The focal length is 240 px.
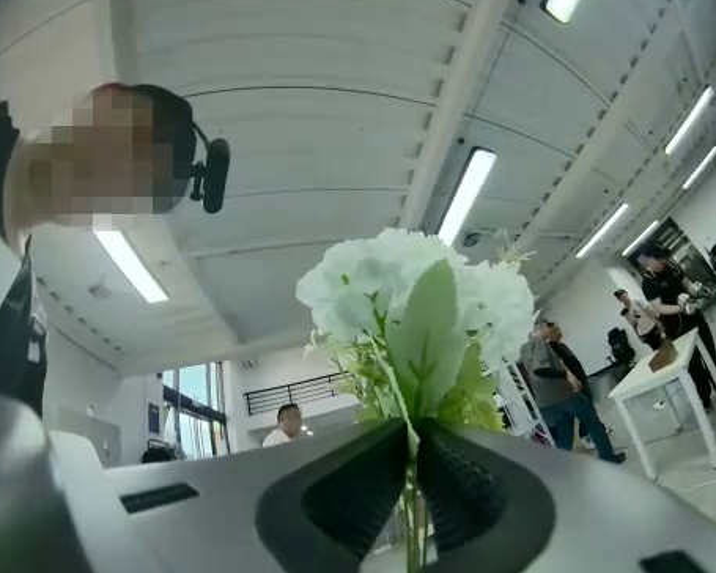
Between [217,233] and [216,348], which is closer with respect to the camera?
[217,233]

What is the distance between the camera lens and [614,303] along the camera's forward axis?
3210mm

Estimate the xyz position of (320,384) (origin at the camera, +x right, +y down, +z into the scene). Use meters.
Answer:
(-1.438, 3.460, 8.192)

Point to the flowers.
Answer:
(414, 299)

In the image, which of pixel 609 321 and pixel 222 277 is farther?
pixel 609 321

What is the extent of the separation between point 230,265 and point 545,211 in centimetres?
373.5

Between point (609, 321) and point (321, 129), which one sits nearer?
point (321, 129)

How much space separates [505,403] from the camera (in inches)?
94.62

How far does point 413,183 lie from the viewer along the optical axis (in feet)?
6.335

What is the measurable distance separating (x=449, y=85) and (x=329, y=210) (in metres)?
1.311

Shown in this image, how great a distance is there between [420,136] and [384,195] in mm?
587

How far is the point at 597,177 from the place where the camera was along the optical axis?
2.116m

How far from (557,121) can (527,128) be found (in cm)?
39.5

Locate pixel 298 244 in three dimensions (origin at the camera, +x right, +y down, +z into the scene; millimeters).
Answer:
(-560, -387, 2249)

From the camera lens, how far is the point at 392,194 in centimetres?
203.2

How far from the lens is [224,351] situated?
9.605ft

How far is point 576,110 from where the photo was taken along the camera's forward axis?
4.643 feet

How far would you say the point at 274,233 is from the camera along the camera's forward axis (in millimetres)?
2082
